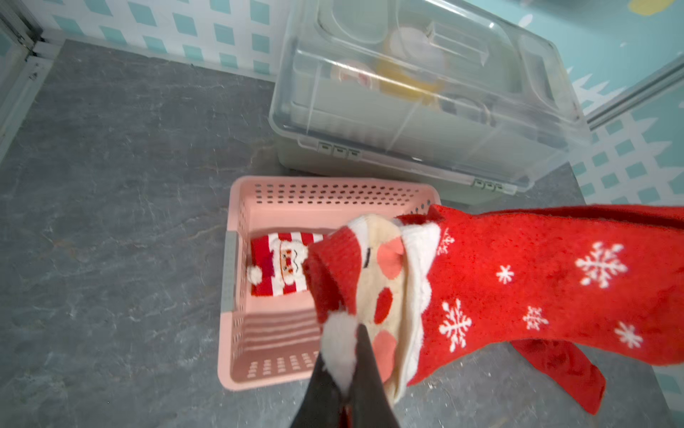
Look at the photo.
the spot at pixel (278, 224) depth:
36.4 cm
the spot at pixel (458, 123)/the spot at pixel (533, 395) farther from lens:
the spot at pixel (533, 395)
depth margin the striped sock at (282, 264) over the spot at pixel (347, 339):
25.1 cm
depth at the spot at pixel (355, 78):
24.2 cm
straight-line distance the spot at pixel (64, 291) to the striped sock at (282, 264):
24.2 cm
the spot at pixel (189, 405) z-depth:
27.0 cm
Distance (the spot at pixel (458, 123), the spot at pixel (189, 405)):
43.6 cm
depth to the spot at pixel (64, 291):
27.4 cm
